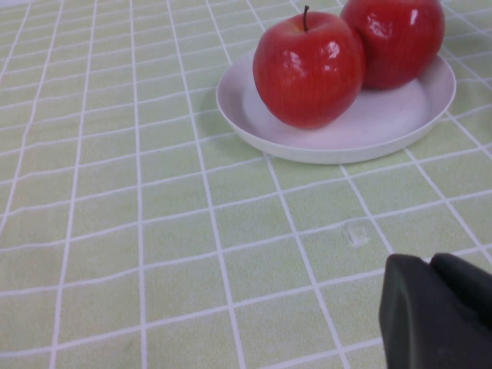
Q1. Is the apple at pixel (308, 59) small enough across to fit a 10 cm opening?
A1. yes

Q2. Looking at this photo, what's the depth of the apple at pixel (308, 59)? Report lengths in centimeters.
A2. approximately 30.2 cm

